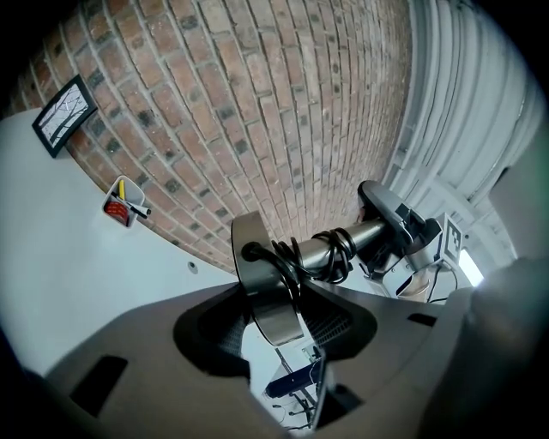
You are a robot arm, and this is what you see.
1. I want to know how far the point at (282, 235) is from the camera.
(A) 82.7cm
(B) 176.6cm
(A)
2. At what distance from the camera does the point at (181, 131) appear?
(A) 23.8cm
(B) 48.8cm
(A)
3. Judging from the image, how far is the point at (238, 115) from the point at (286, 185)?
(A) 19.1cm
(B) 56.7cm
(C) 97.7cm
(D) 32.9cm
(D)
